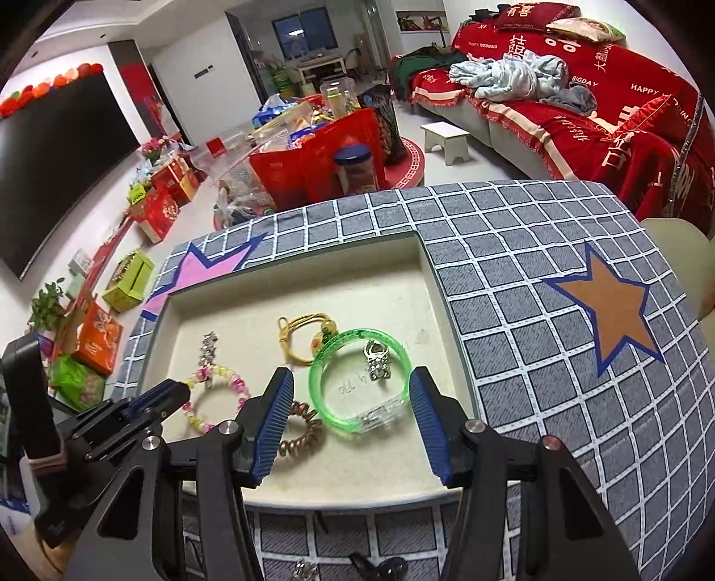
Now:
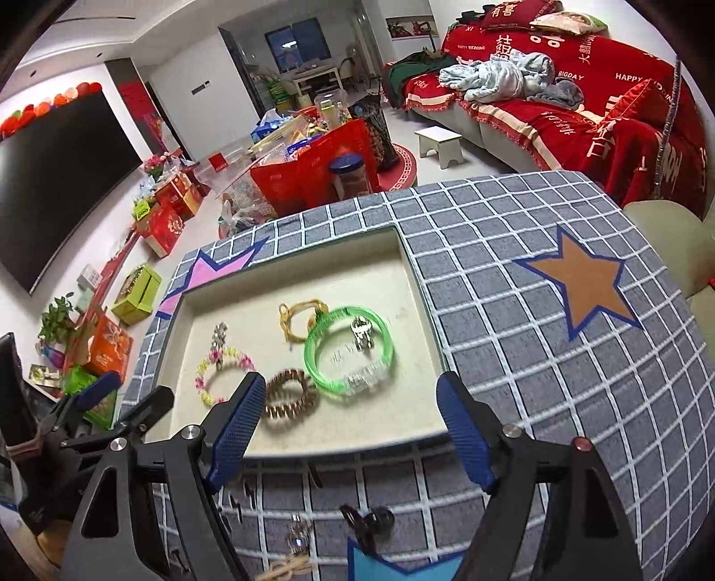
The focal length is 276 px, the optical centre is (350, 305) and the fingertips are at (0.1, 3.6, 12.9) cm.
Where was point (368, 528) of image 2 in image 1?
[380, 578]
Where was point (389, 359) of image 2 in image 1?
[408, 393]
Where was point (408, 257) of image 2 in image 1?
[431, 269]
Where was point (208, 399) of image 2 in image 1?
[196, 423]
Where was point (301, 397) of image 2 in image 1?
[305, 433]
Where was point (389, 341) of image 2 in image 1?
[409, 371]
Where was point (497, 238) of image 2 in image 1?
[524, 253]
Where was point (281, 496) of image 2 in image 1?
[282, 538]
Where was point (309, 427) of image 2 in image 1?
[314, 467]
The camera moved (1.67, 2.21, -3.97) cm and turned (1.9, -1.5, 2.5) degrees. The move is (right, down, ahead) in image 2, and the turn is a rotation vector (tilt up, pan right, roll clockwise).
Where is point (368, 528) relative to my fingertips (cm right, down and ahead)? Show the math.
Match in image 1: (380, 578)
Lens distortion: too large to triangulate
Estimated depth ≈ 14.5 cm
Right of the camera ≈ 1.3 cm
Down from the camera ≈ 15.6 cm
Offset = (right, down, depth) - fingertips = (1.3, 15.6, 14.5) - (0.1, 3.6, 12.9) = (1.2, 12.0, 1.6) cm
Would the fingertips close on that exact spot? no
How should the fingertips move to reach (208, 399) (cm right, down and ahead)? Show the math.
Match in image 1: (196, 423)
Lens distortion: too large to triangulate
Estimated depth ≈ 23.9 cm
Right of the camera ≈ -14.3 cm
Down from the camera ≈ 9.5 cm
Offset = (right, down, depth) - fingertips = (-14.3, 9.5, 23.9) - (0.1, 3.6, 12.9) = (-14.4, 5.9, 11.0) cm
Would the fingertips close on that exact spot? no
